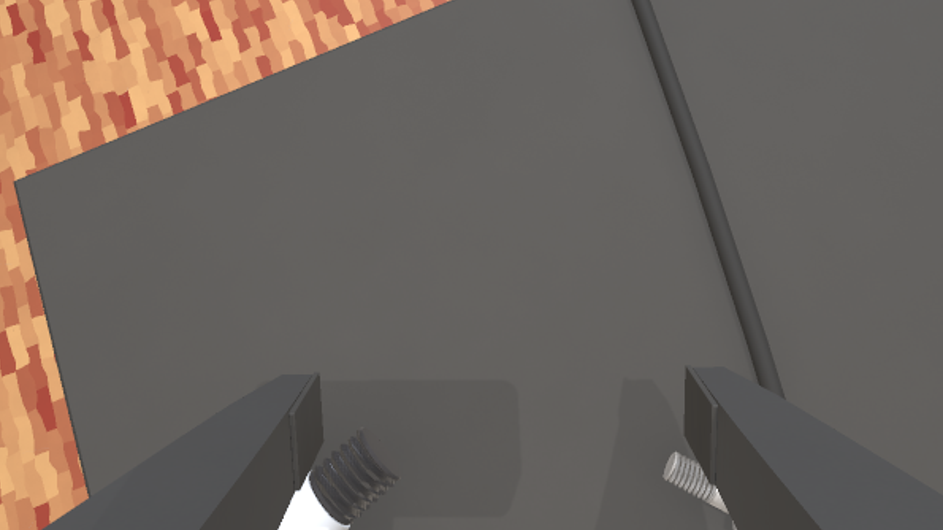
Lining up the fingers on the bulb means moving them 4.1 cm left and 3.1 cm down.
The bulb lies ahead of the gripper tips, along the gripper axis, by 1.1 cm.
To bring the tool in line with the surface at 855,303, nudge it right.
Laterally, the surface at 772,348 lies away from the gripper tips by 7.6 cm right.
Judging by eye, the surface at 772,348 is 19.0 cm from the camera.
The forward offset of the surface at 618,354 from the gripper's fingertips along the gripper's axis is 4.3 cm.
